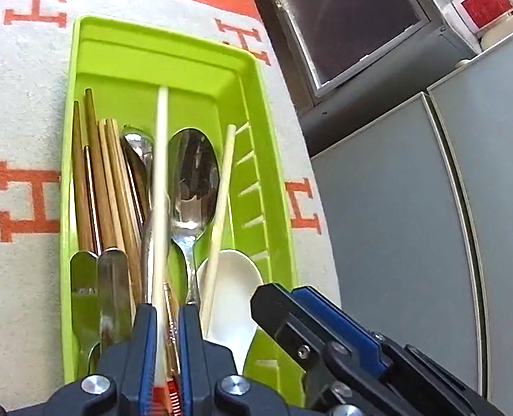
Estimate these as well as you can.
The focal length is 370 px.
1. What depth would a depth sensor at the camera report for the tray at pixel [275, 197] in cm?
20.4 cm.
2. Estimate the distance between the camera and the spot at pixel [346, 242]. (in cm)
69.8 cm.
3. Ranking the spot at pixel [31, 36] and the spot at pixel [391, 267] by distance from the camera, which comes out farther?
The spot at pixel [391, 267].
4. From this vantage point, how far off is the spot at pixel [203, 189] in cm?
19.8 cm.
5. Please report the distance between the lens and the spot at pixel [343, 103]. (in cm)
71.5 cm.
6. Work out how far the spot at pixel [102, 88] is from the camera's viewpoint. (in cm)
20.2 cm.
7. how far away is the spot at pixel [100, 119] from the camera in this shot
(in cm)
19.5 cm.
